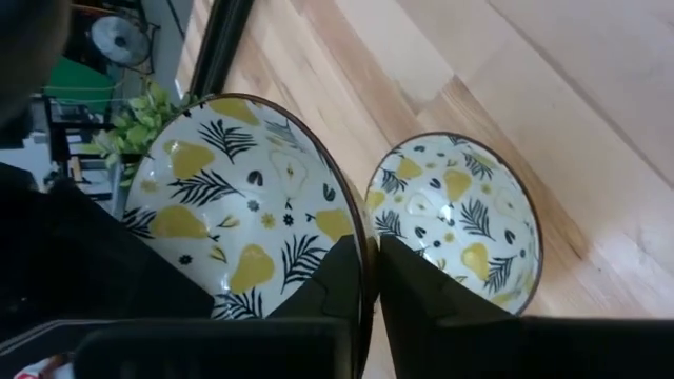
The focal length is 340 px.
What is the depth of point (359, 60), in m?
0.33
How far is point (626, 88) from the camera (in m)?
0.18
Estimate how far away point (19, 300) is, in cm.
11.1
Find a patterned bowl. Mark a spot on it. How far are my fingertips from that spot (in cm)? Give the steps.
Where the fingertips would meet: at (370, 252), depth ≈ 11.0 cm
Patterned bowl: at (448, 200), depth ≈ 25.5 cm
Ahead = object depth - fingertip depth = 25.5 - 11.0 = 14.5 cm
Right of the fingertips ≈ 7.1 cm
Down from the fingertips ≈ -1.4 cm
Distance = sqrt(ahead^2 + right^2 + down^2) = sqrt(14.5^2 + 7.1^2 + (-1.4)^2) = 16.2 cm
